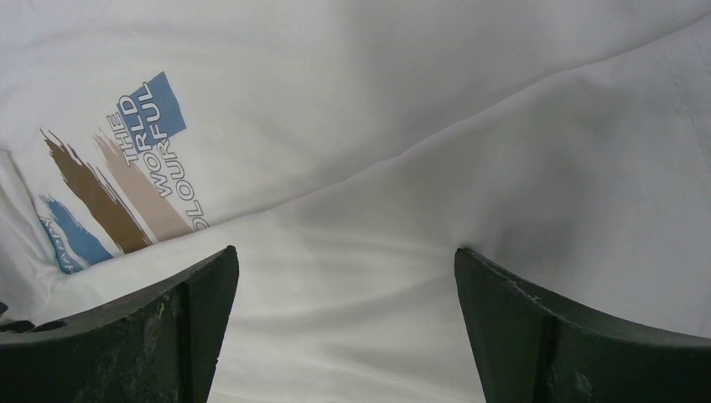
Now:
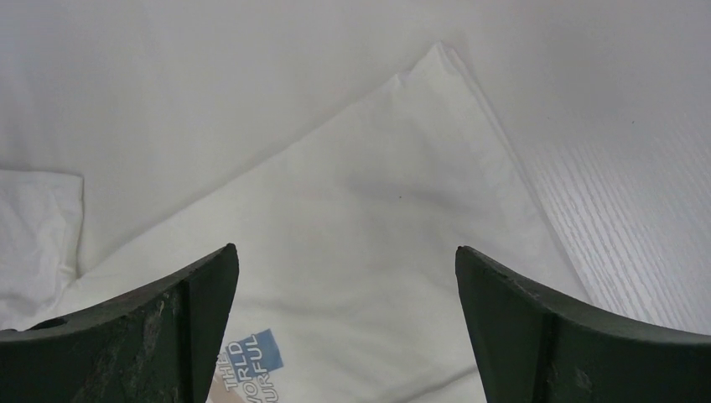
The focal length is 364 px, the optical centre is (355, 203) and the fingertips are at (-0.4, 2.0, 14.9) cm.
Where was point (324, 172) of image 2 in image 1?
out of view
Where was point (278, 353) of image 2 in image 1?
[178, 108]
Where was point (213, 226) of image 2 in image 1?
out of view
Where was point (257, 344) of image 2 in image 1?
[152, 98]
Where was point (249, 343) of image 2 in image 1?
[143, 97]
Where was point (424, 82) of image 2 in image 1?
out of view
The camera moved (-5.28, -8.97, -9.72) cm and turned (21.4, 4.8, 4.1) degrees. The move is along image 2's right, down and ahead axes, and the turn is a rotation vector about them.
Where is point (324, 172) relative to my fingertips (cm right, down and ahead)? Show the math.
Same point in image 1: out of view, so can't triangulate
Depth by eye ~ 27.7 cm
Right of the camera = (x - centre x) * depth / focal length = (324 - 355) * 27.7 / 364 = -2.4 cm
Down from the camera = (y - centre y) * depth / focal length = (172 - 203) * 27.7 / 364 = -2.4 cm
Offset = (right, down, depth) - fingertips = (-2.4, -2.4, 27.7) - (-0.4, 2.0, 14.9) = (-2.0, -4.4, 12.8) cm
Between the fingers? no
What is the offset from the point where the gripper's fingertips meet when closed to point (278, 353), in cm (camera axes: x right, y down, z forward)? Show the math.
Same point in image 1: (178, 108)
Lens distortion: small
Without the rotation = (178, 108) rotated by (-21.4, -4.8, -4.1) degrees = (141, 259)
Shift in x = 141 - 278 = -137 px
Pixels from centre = 141 - 355 = -214 px
Depth = (focal length * move right - pixels from centre * move ahead) / shift = (364 * (-5.28) - (-214) * (-9.72)) / (-137) = (-1921.92 - 2080.08) / (-137) = -4002 / (-137) = 29.2 cm
Right of the camera = (x - centre x) * depth / focal length = (278 - 355) * 29.2 / 364 = -6.2 cm
Down from the camera = (y - centre y) * depth / focal length = (353 - 203) * 29.2 / 364 = 12.0 cm
Offset = (right, down, depth) - fingertips = (-6.2, 12.0, 29.2) - (-0.4, 2.0, 14.9) = (-5.8, 10.0, 14.3) cm
Between the fingers? no
